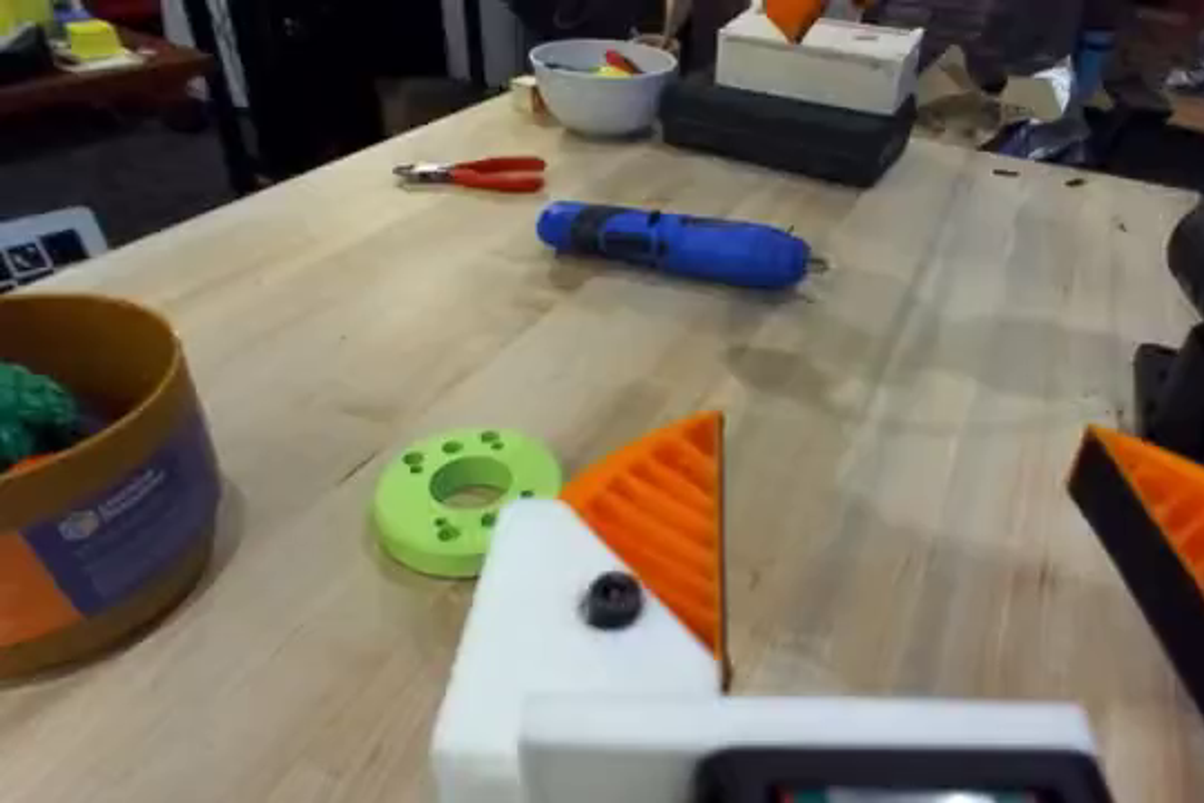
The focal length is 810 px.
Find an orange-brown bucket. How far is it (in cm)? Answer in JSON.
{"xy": [101, 482], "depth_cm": 28.2}
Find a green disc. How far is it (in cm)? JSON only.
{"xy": [467, 496], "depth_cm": 40.2}
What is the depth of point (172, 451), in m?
0.307
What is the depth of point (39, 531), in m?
0.272
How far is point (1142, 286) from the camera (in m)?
0.658
